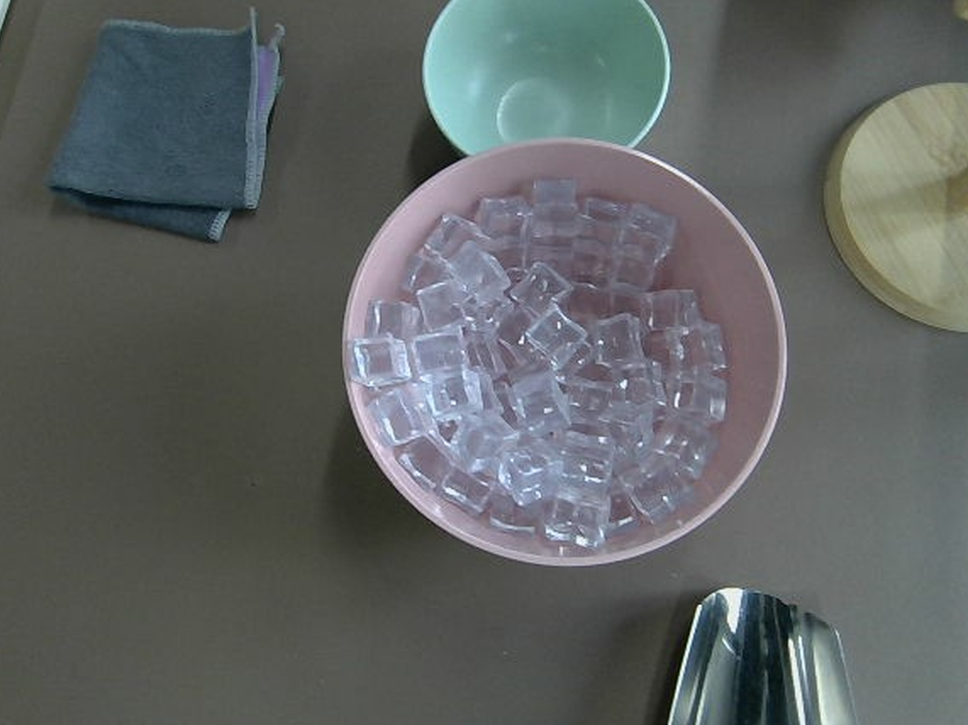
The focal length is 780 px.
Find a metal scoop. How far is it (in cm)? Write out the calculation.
Pixel: (763, 712)
Edge pixels: (677, 686), (848, 686)
Span in the image = 848 - 677 = 171 px
True span ≈ 8.3 cm
Depth = focal length · true span / span in the image = 780 · 8.3 / 171 = 37.9 cm
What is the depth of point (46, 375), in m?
0.470
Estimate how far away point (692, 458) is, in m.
0.368
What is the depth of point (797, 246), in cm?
45.8
